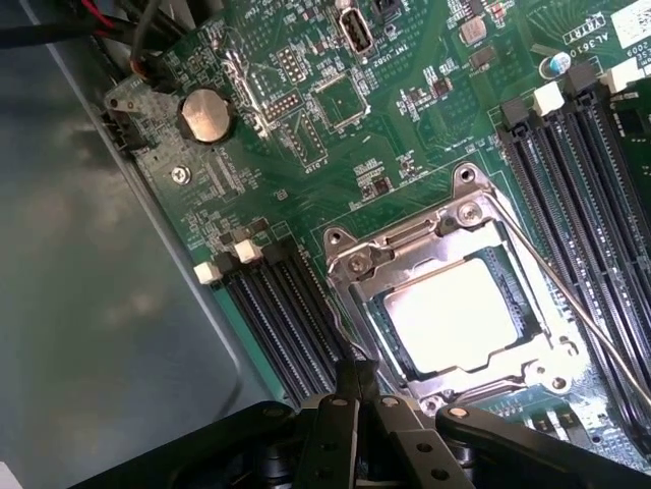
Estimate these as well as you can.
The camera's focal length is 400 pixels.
- Checking: how far is the point at x=646, y=138 from my camera right now, in millimetres?
- about 119 millimeters
- How far off is the point at x=473, y=303 from whoever took this picture, in millimetres?
- about 155 millimeters
- Report the depth value at the board at pixel x=304, y=122. (in millimetres)
- about 155 millimeters
- Work out how far the case wall at pixel x=92, y=306 is from the cpu at pixel x=453, y=310. (in millimetres)
- about 128 millimeters
- From where this photo was taken, how far away is the cpu at pixel x=453, y=310, in millimetres?
- about 156 millimeters
- Let me know the depth of the case wall at pixel x=92, y=306. (in millimetres)
- about 126 millimeters
- Need the closer of the point at x=607, y=137 and the point at x=281, y=454 to the camera.
- the point at x=281, y=454
- From the camera, how far is the point at x=550, y=400, in millimetres?
- about 168 millimeters
